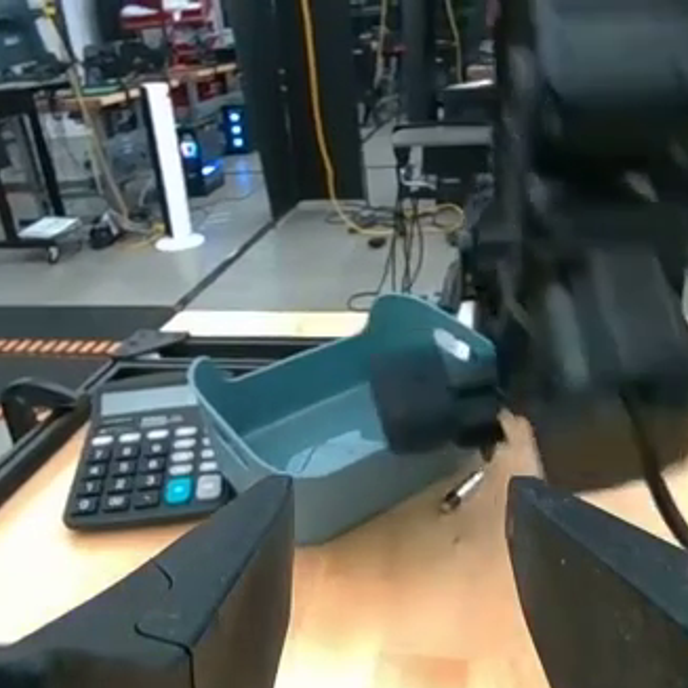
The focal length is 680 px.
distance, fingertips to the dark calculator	406 mm.
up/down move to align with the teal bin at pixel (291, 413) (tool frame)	Down 147 mm.
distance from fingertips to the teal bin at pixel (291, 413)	427 mm.
